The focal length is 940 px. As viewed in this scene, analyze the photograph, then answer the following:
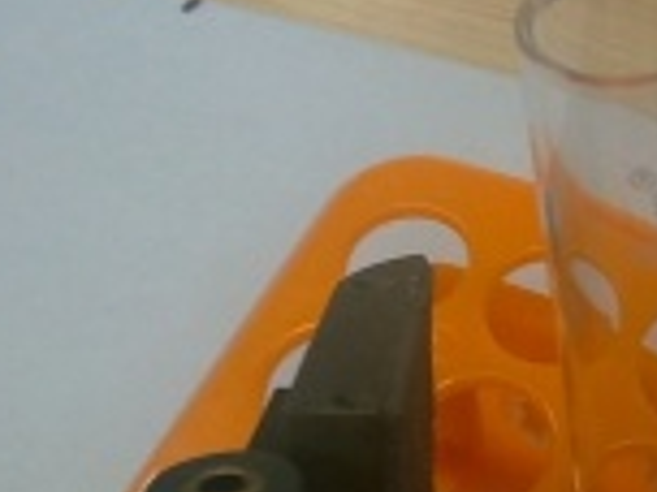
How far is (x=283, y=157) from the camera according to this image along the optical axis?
0.223 meters

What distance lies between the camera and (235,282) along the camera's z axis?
204 mm

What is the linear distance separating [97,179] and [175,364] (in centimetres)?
5.7

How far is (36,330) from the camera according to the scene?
8.16 inches

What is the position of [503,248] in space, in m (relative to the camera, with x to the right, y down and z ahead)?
(0.026, 0.000, 0.136)

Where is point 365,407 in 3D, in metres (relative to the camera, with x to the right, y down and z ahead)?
(0.003, 0.013, 0.076)

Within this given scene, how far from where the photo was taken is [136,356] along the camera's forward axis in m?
0.198

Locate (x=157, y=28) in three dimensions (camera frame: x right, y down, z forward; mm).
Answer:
(-42, -55, 260)

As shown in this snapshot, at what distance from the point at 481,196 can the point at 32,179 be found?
12.9 centimetres

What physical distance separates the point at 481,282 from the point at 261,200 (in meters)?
0.092

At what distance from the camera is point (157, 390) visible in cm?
19.2

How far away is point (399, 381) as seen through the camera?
0.080 meters

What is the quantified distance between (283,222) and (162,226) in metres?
0.027

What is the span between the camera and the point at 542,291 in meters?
0.131

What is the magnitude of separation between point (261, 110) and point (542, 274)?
117mm

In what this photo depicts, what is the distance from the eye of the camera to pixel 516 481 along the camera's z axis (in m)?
0.115

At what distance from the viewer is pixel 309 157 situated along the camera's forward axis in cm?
22.2
